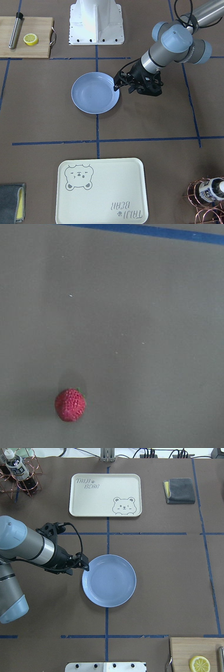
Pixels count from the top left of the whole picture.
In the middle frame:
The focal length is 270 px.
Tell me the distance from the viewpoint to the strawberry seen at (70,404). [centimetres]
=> 26.8 cm from the camera.
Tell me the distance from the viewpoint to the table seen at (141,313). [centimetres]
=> 28.6 cm from the camera.
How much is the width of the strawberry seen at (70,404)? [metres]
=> Probably around 0.031 m.
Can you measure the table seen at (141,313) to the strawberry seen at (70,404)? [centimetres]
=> I get 11.7 cm.
